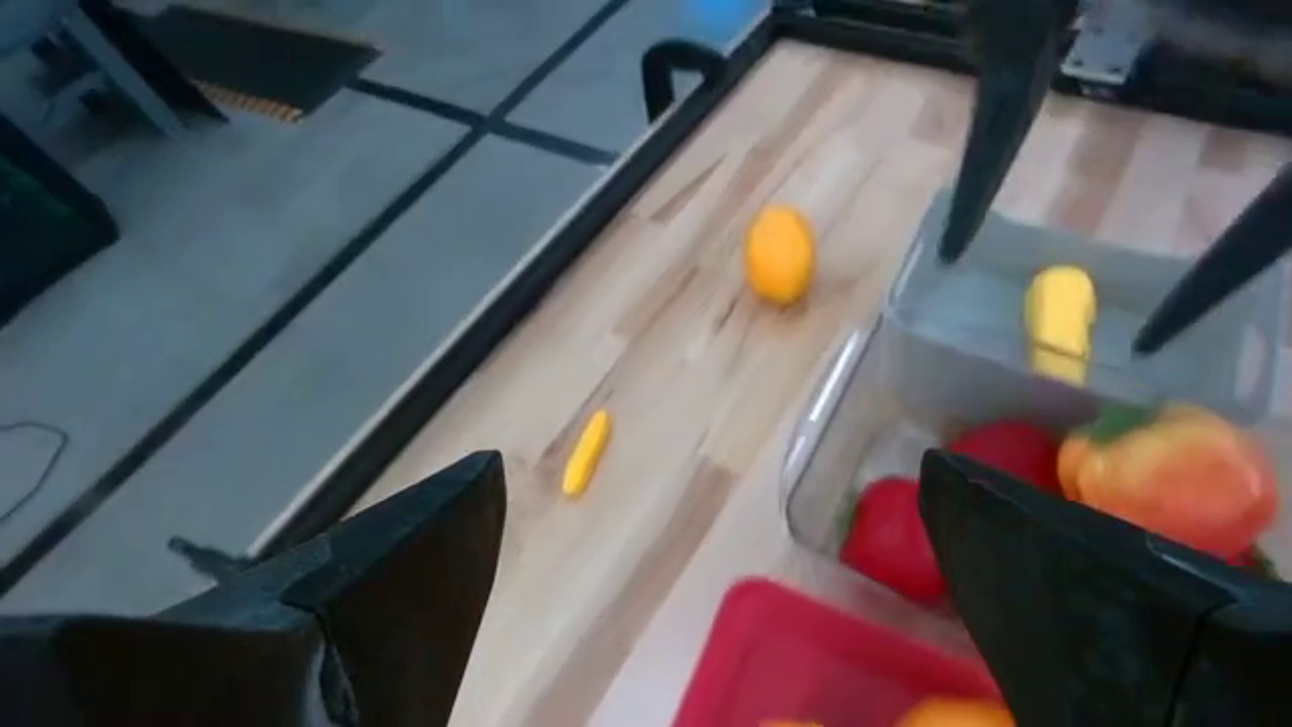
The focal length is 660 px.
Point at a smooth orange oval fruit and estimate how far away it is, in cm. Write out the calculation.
Position in the image: (778, 251)
Opposite edges: (780, 206), (780, 303)
Span in the image = 303 - 206 = 97 px
True span ≈ 7.3 cm
Distance = focal length × true span / span in the image = 660 × 7.3 / 97 = 49.7 cm
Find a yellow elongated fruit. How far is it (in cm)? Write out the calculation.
Position in the image: (580, 465)
Opposite edges: (565, 495), (607, 412)
Span in the image = √((607 - 565)² + (495 - 412)²) = 93 px
True span ≈ 6.6 cm
Distance = focal length × true span / span in the image = 660 × 6.6 / 93 = 46.8 cm
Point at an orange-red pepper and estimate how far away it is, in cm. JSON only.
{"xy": [1163, 467], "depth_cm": 27.4}
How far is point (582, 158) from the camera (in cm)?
205.0
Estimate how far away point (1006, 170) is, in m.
0.20
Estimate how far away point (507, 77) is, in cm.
239.0
